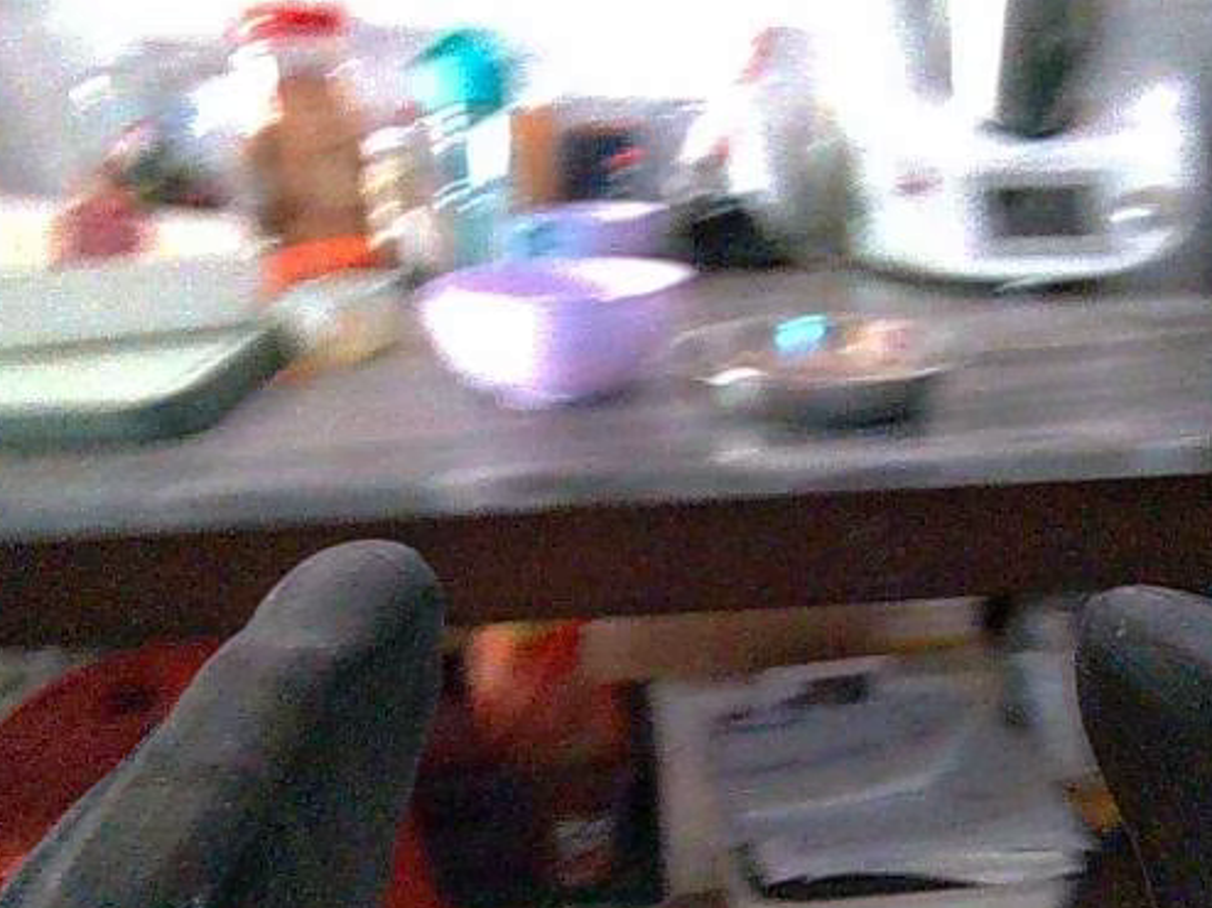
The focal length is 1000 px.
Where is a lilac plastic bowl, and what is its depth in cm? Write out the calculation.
Location: (545, 332)
Endpoints: (428, 332), (671, 332)
Size in the image = 671 - 428 = 243 px
Physical size: about 13.1 cm
Depth = focal length * physical size / size in the image = 1000 * 13.1 / 243 = 53.9 cm
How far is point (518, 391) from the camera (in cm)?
53.3
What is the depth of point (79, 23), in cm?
95.0
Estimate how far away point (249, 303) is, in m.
0.641
